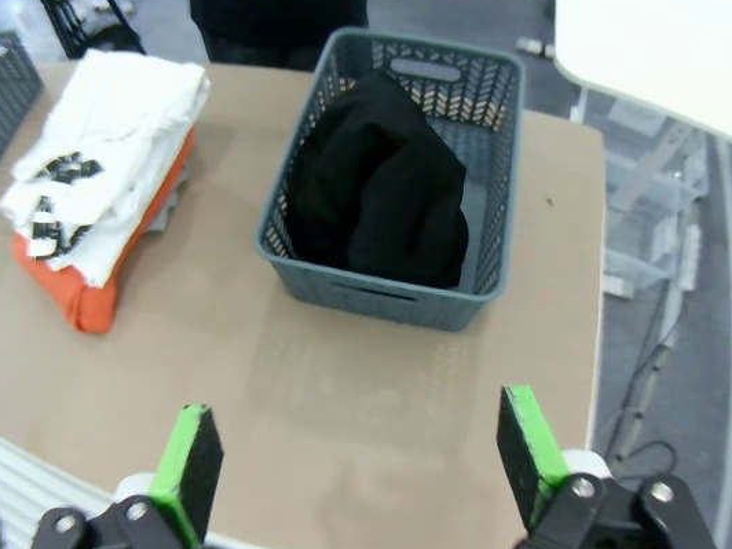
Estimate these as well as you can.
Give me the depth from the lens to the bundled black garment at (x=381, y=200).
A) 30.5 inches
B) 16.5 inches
B) 16.5 inches
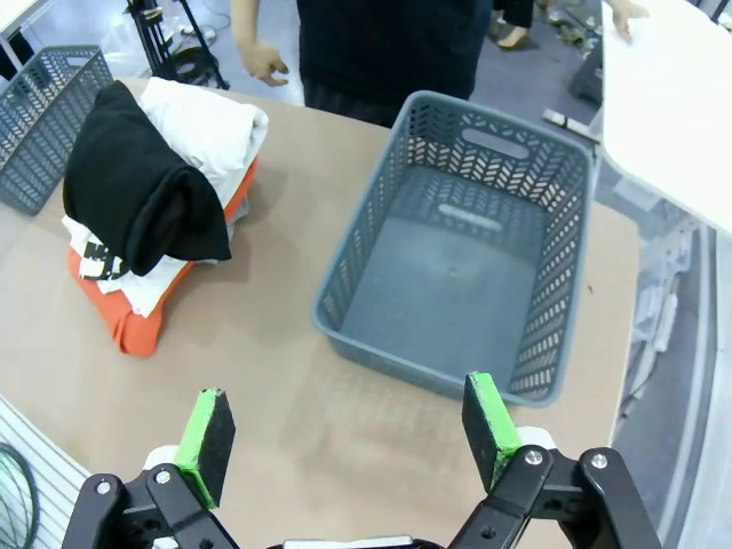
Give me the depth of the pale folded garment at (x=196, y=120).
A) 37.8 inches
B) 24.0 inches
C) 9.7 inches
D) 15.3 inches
D) 15.3 inches
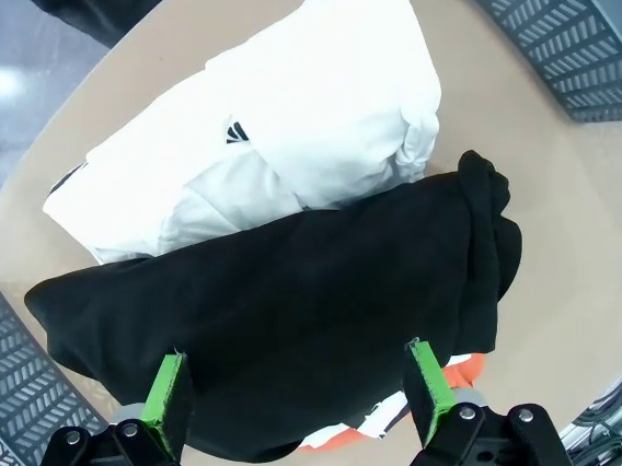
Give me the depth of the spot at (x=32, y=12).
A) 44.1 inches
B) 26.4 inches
A) 44.1 inches
